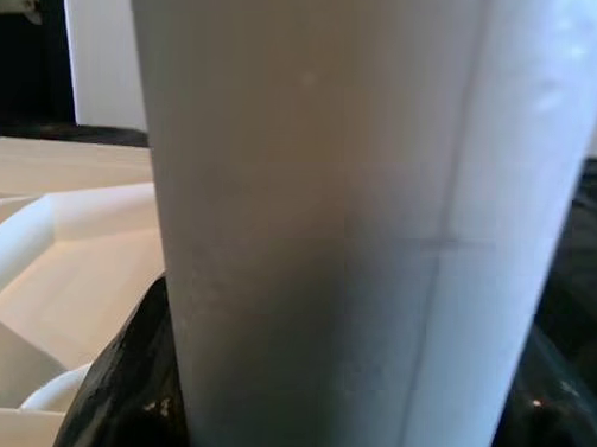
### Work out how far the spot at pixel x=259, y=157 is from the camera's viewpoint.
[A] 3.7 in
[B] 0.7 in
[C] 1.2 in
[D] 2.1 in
D

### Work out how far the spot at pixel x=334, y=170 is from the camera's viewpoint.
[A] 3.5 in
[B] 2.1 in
B

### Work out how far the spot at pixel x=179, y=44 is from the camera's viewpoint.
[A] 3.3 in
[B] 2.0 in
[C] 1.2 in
B

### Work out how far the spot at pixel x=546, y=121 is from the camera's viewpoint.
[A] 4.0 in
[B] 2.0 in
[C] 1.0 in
B

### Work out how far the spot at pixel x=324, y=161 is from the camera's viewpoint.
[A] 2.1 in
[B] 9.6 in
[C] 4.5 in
A

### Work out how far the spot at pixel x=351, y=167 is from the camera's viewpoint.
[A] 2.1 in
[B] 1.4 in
A

